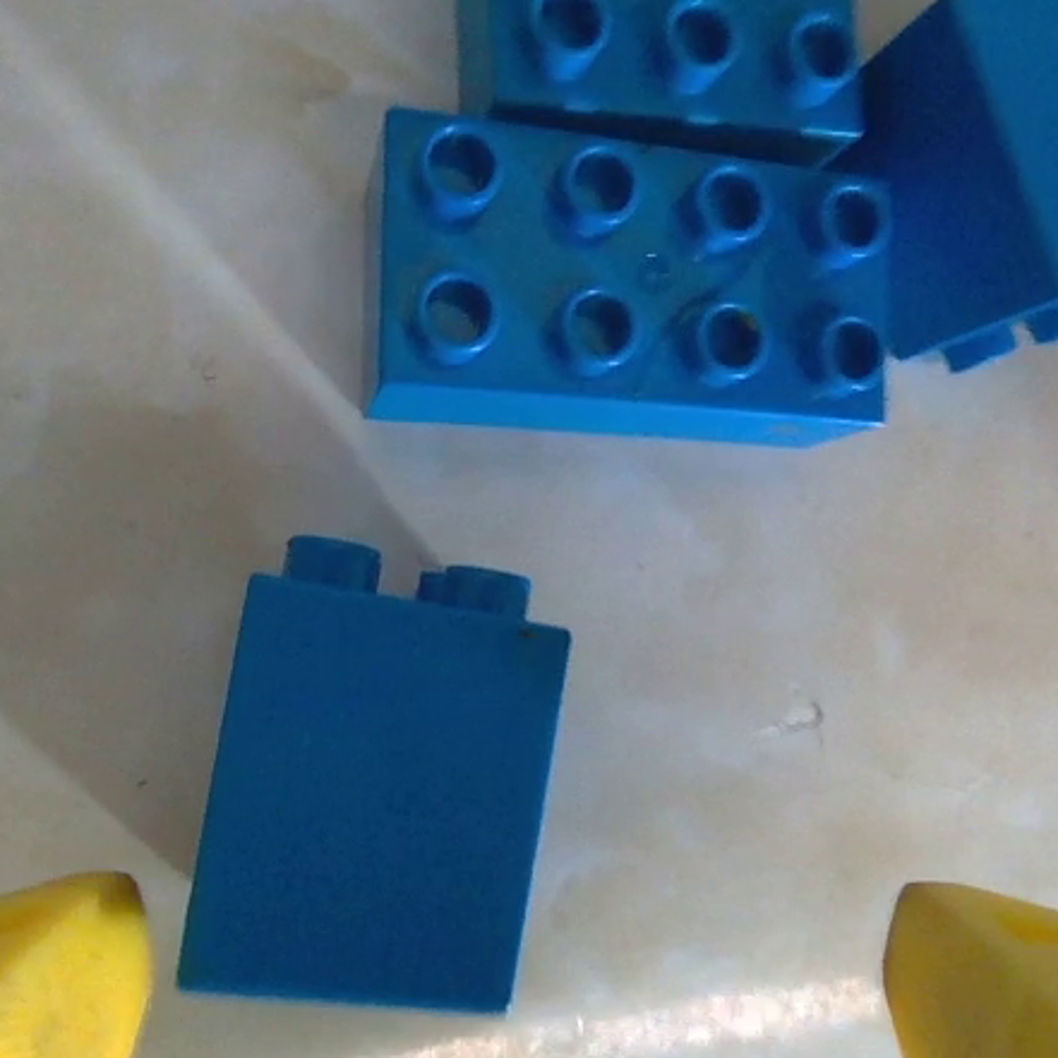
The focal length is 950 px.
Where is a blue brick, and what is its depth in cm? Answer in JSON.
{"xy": [569, 281], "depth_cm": 10.6}
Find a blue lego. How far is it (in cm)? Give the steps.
Location: (389, 725)
Opposite edges: (341, 1001), (408, 601)
Size in pixels = √((408 − 341)² + (1001 − 601)²) = 406 px
Actual size ≈ 3.8 cm
Distance from the camera = focal length × actual size / size in pixels = 950 × 3.8 / 406 = 8.9 cm
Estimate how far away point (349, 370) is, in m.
0.12
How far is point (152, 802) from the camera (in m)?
0.11
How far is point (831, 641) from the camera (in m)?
0.14
